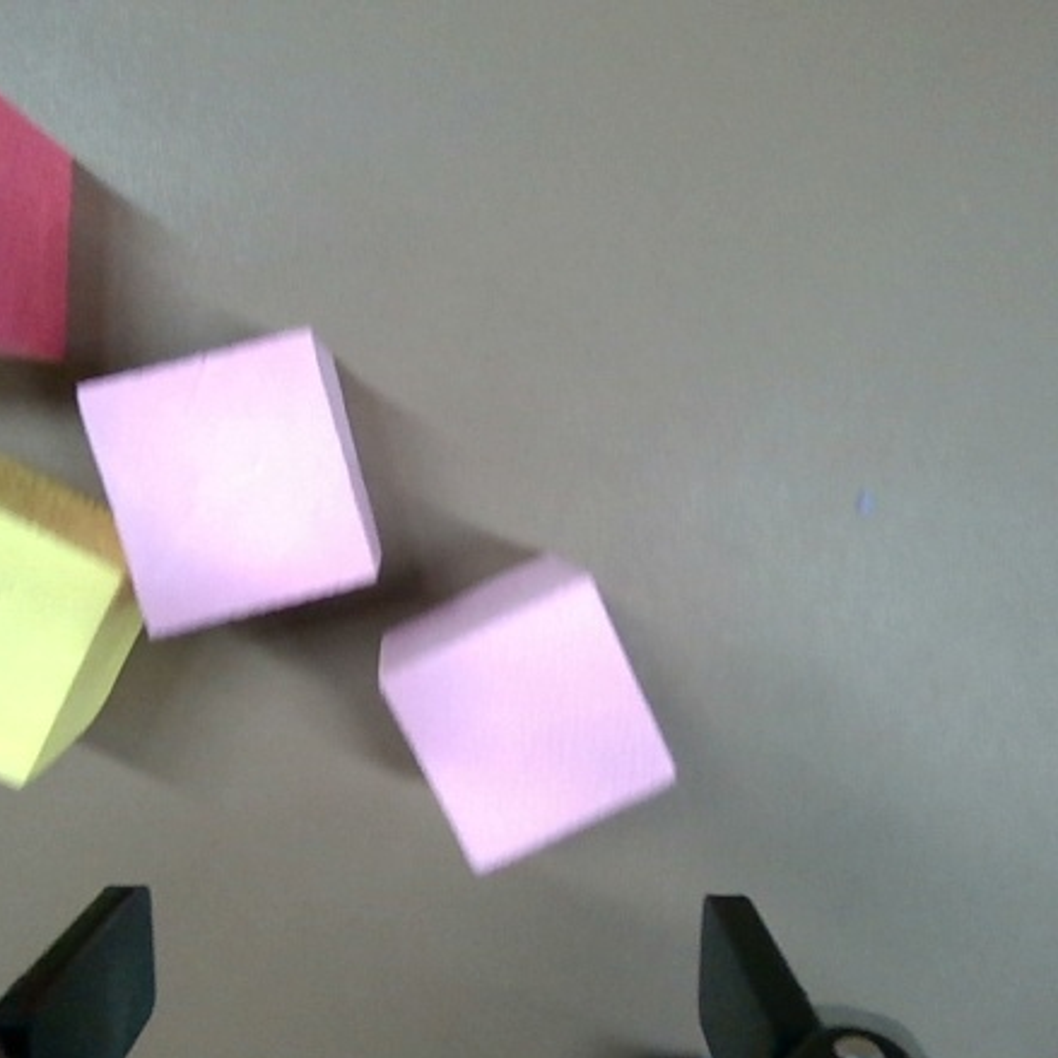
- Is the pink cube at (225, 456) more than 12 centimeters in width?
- no
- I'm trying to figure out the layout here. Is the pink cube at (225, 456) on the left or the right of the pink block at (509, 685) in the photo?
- left
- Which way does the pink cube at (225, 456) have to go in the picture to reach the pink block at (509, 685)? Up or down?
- down
